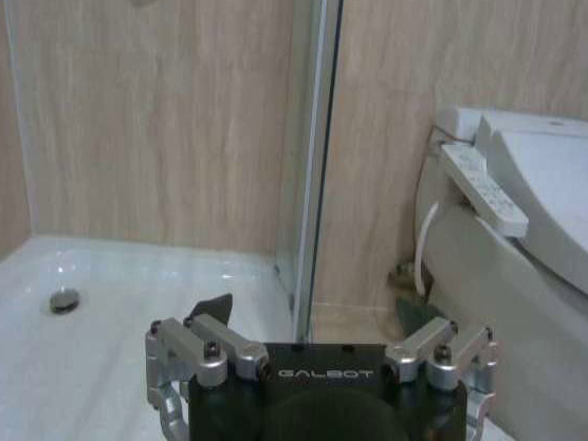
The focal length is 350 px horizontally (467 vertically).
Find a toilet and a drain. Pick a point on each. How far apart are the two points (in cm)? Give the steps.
Toilet: at (547, 197), depth ≈ 69.7 cm
Drain: at (63, 301), depth ≈ 93.9 cm
Offset in the image plane ≈ 117.0 cm
Depth offset = 93.9 - 69.7 = 24.2 cm
Total distance = √(offset in the image plane² + depth offset²) = √(117.0² + 24.2²) = 119.5 cm
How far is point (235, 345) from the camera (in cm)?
15.6
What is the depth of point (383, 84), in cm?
108.2
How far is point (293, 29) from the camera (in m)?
1.017
